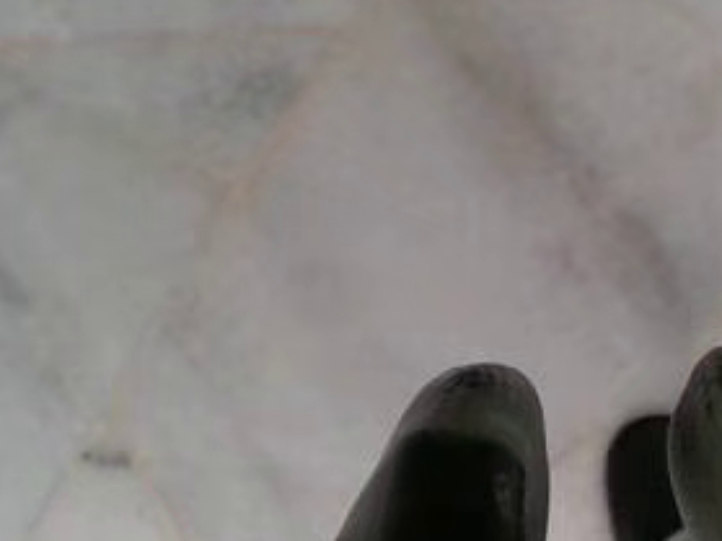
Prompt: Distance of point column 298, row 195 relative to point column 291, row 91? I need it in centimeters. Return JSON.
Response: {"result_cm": 6.6}

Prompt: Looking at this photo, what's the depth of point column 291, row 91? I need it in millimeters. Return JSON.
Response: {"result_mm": 680}

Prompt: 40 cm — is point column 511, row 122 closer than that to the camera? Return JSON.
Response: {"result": false}

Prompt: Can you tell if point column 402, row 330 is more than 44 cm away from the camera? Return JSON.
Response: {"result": true}

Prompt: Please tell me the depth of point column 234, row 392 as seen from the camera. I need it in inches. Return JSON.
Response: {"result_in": 26.3}

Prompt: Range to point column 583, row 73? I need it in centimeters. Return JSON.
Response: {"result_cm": 64.7}

